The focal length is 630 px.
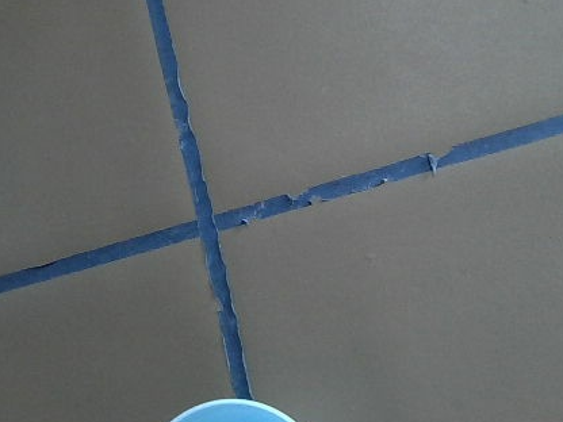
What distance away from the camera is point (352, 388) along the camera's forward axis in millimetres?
306

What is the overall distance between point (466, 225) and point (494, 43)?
105 mm

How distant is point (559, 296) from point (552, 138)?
8.3 cm

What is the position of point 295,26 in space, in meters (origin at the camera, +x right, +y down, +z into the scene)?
(0.008, -0.107, 0.371)

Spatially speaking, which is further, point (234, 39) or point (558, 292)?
point (234, 39)

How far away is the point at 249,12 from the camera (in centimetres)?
37.8

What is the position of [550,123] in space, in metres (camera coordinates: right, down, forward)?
(0.140, -0.046, 0.331)

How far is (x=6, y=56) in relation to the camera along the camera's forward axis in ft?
1.30

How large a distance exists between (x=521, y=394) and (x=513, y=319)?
0.04 metres

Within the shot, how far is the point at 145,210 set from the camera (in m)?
0.35

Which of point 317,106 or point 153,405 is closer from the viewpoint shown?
point 153,405

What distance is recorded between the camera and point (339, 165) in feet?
1.12

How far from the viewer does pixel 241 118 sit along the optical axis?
1.177ft

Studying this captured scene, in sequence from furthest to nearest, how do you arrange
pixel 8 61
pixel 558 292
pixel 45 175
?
pixel 8 61 > pixel 45 175 > pixel 558 292

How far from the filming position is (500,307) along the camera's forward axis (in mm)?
307

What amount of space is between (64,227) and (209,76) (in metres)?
0.12

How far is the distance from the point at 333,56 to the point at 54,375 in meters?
0.23

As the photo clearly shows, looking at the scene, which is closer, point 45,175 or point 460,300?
point 460,300

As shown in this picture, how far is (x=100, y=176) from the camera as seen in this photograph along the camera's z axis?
1.185ft

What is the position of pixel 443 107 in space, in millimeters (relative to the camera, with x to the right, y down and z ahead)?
(87, -56, 342)

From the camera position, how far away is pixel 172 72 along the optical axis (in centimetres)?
37.4

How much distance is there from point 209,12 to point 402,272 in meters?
0.19

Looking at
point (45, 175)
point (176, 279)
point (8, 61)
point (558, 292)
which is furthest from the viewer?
point (8, 61)
